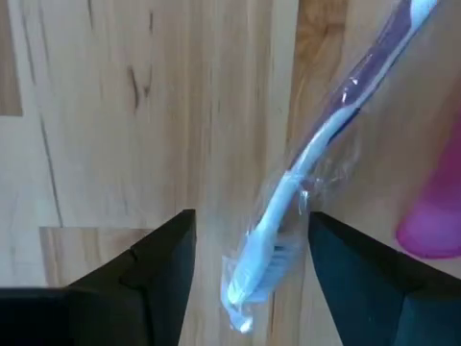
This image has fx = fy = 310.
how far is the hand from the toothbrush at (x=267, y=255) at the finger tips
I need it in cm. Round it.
1 centimeter

